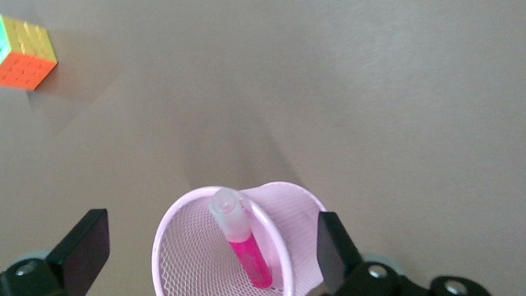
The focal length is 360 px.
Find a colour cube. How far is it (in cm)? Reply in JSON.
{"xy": [16, 52], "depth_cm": 40.1}
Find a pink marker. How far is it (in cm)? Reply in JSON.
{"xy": [248, 250], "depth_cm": 21.1}
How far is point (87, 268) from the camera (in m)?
0.130
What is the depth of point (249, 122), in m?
0.299
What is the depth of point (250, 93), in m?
0.302
